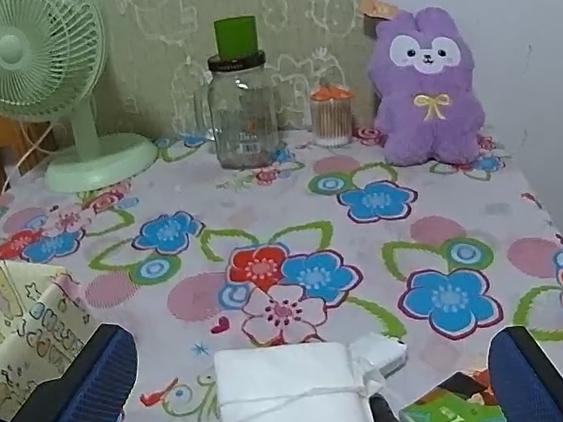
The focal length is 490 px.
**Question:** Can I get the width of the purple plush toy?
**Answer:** 4.7 inches

